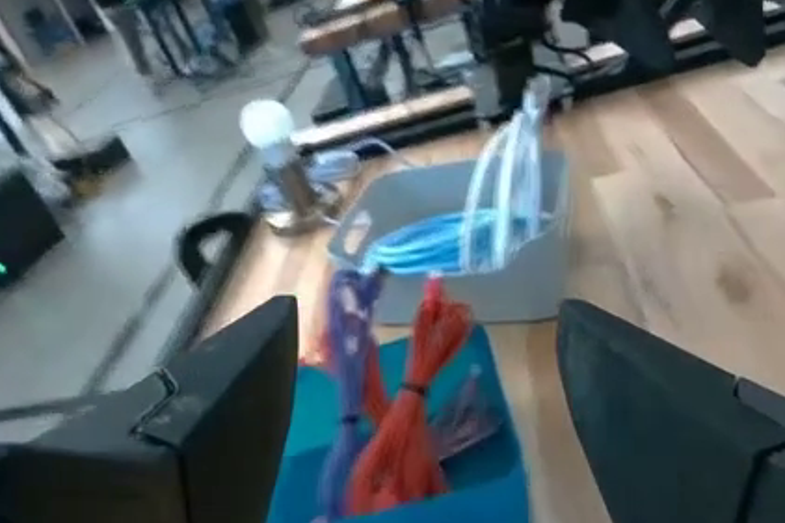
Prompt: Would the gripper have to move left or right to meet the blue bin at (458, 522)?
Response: right

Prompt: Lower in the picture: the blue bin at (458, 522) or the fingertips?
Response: the blue bin at (458, 522)

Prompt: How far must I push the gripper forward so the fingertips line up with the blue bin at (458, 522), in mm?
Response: 139

